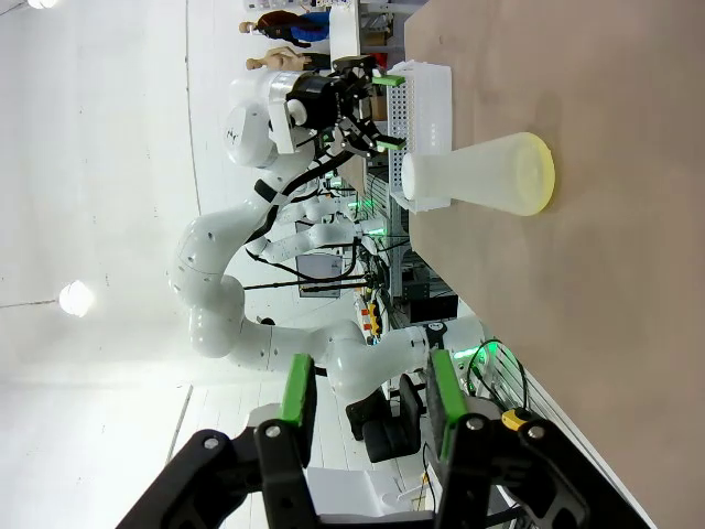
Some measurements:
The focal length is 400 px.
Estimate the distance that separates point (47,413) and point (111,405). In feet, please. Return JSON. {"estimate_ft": 2.3}
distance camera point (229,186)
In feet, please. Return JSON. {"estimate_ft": 13.0}
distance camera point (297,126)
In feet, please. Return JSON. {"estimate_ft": 1.8}
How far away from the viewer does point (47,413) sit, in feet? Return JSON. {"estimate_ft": 8.9}
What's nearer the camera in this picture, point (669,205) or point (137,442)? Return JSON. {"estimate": "point (669,205)"}
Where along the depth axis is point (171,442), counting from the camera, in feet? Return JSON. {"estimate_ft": 8.8}
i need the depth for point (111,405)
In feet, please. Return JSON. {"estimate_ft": 9.7}
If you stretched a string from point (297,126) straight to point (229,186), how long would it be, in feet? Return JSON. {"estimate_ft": 12.1}
